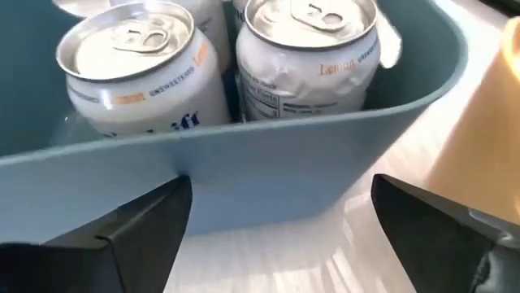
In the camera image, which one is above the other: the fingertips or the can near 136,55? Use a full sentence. In the camera image, the can near 136,55 is above the fingertips.
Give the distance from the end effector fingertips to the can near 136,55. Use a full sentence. The separation between the fingertips and the can near 136,55 measures 0.084 m.
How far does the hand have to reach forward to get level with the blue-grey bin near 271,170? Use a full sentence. The remaining forward travel before the fingers are even with the blue-grey bin is 0.006 m.
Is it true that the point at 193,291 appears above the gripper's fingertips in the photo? No.
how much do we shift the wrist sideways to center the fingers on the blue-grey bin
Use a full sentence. The left/right gap between the gripper fingers and the blue-grey bin measures 0.005 m left.
